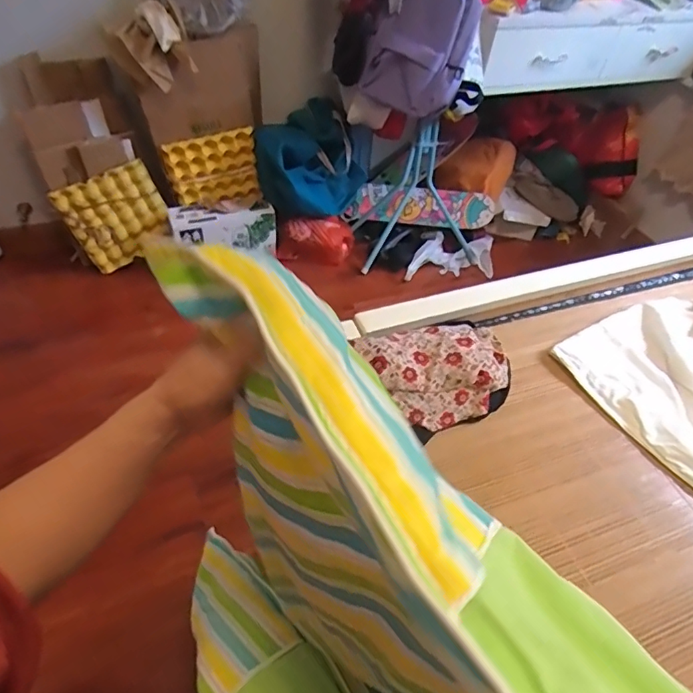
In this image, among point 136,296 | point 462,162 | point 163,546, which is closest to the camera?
point 163,546

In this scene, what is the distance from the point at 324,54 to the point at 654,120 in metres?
1.174

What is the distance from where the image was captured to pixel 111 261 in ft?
5.369

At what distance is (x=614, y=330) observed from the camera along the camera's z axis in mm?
1019

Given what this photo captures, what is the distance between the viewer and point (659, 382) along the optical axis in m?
0.928

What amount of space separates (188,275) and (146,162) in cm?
137.8

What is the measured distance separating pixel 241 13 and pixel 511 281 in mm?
1053

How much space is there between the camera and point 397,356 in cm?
84.7

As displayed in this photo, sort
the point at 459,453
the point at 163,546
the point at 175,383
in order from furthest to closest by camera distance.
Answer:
the point at 163,546, the point at 459,453, the point at 175,383

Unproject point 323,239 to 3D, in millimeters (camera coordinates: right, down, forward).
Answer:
(-80, -373, 1710)

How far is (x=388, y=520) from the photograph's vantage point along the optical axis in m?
0.219

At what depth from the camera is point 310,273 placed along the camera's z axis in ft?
5.664

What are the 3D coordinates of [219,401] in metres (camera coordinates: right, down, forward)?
(-0.092, 0.039, 0.356)

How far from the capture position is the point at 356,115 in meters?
1.549

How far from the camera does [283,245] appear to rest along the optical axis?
1.679 meters

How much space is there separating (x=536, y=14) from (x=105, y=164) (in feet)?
4.380

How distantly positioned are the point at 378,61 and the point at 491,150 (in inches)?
26.08

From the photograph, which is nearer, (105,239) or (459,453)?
(459,453)

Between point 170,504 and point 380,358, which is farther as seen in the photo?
point 170,504

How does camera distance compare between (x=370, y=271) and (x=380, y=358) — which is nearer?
(x=380, y=358)

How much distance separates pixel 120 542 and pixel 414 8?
1518mm

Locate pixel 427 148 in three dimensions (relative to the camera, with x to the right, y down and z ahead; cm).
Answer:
(27.4, -66.7, 166.3)

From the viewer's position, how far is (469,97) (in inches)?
51.04
